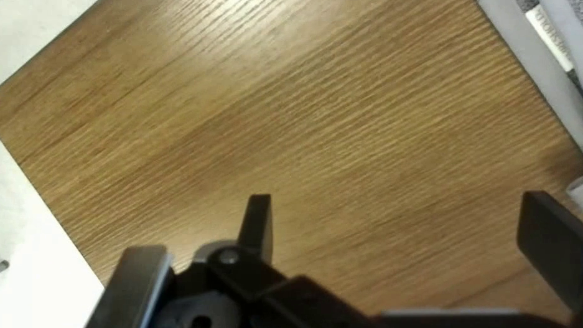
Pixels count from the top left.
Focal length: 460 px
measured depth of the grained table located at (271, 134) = 11.9 inches
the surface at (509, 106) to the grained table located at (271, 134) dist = 5.8 inches
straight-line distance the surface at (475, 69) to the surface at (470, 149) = 1.9 inches
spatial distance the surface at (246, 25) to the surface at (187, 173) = 4.3 inches
